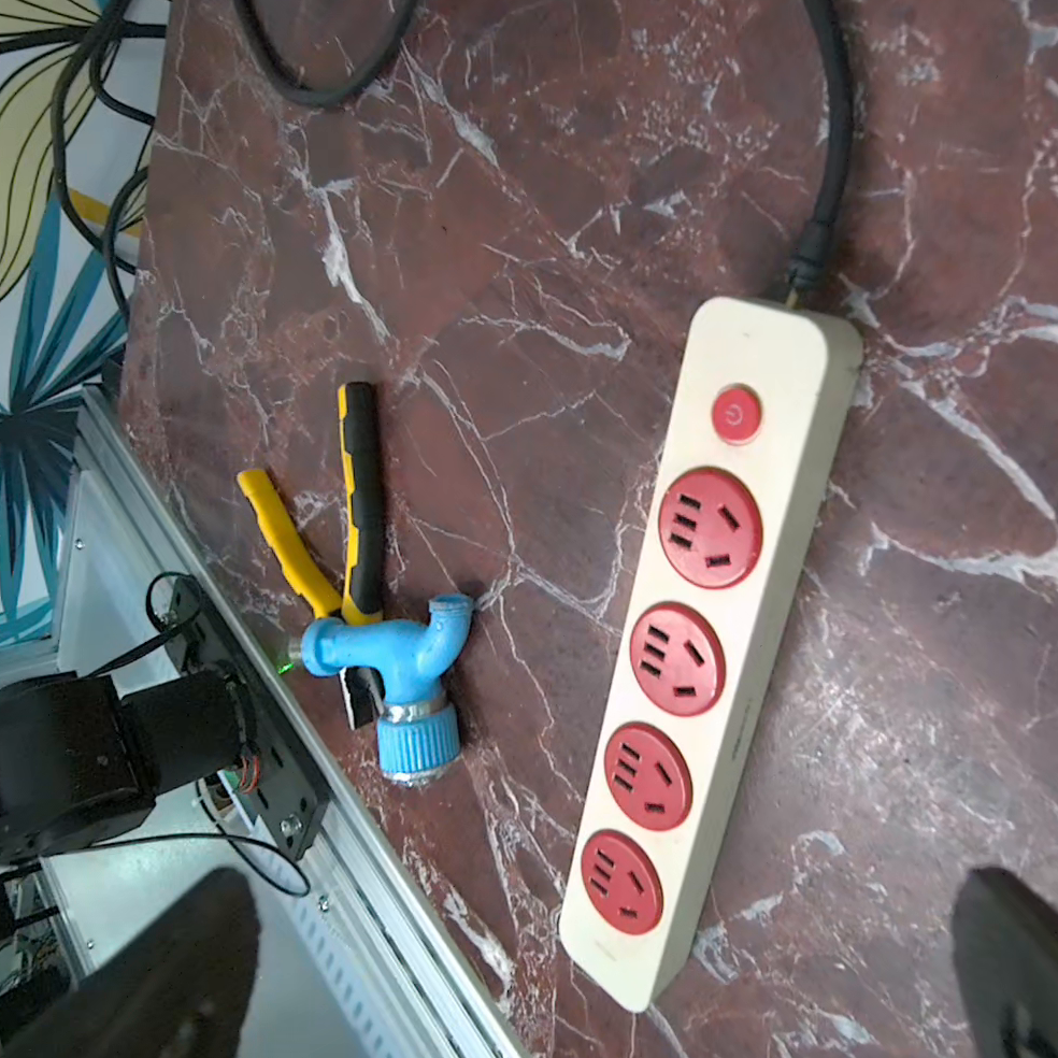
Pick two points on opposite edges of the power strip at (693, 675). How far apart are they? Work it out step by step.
Actual size ~ 24.8 cm
Opposite edges: (613, 996), (785, 309)
Apparent size = sqrt((785 - 613)**2 + (996 - 309)**2) = 708 px
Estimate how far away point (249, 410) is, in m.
0.46
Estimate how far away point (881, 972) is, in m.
0.25
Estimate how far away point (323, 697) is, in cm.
44.4
